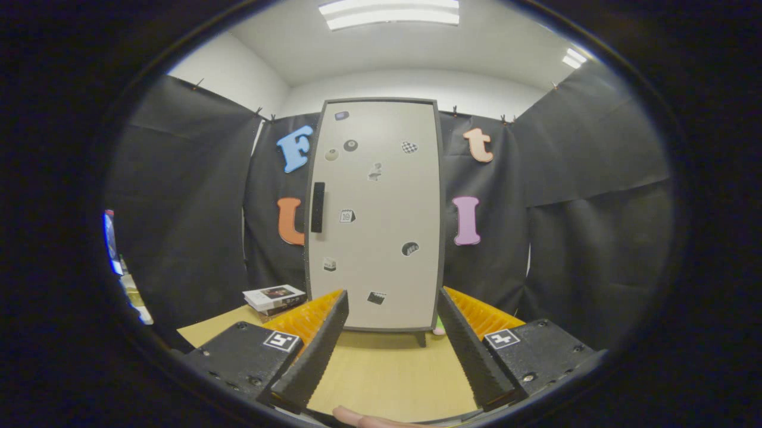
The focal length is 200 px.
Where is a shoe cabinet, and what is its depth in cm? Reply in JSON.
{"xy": [375, 214], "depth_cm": 50.4}
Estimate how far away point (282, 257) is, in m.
0.991
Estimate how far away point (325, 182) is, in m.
0.506
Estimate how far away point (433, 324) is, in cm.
50.2
